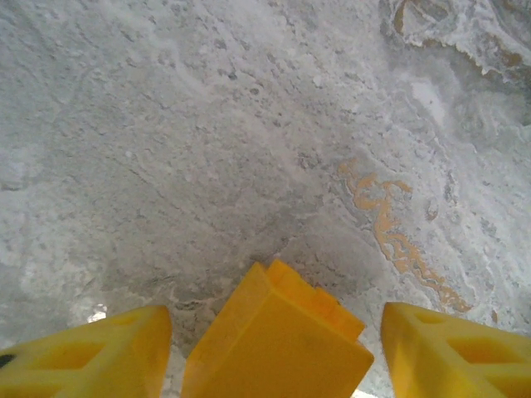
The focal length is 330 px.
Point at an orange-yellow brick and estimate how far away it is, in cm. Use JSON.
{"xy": [278, 356], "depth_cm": 7.3}
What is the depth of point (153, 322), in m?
0.081
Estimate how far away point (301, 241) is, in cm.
10.6
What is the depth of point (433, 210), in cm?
11.3
